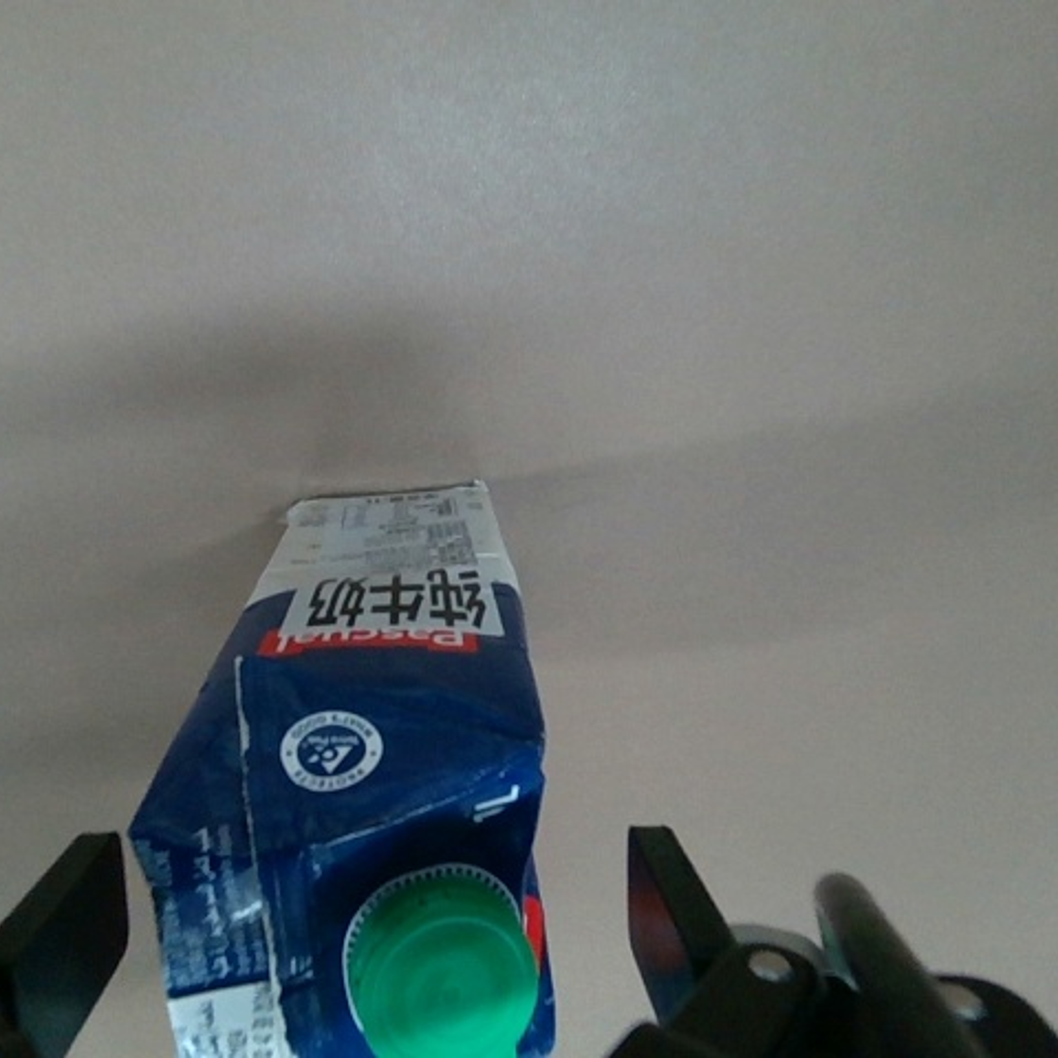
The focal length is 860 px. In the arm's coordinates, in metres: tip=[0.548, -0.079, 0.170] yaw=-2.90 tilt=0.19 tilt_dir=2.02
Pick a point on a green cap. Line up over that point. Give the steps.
Green cap: at (433, 975)
Going straight down, the gripper lands at: (377, 842)
Error right in the image ≈ 0.008 m
Error up in the image ≈ 0.000 m
Image right, in the arm's axes = (cos(yaw), sin(yaw)) = (cos(-2.90), sin(-2.90)) = (-0.971, -0.239)
Image up, in the arm's axes = (-sin(yaw), cos(yaw)) = (0.239, -0.971)
Move = error right × image right + error up × image up = 0.008 × (-0.971, -0.239) + 0.000 × (0.239, -0.971) = (-0.008, -0.002) m
Target = tip + move = (0.548, -0.079) + (-0.008, -0.002) = (0.540, -0.081) m
Length of the move = √((-0.008)² + (-0.002)²) = 0.008 m
Lined up to begin with (within 0.02 m)? 0.008 < 0.02, so yes
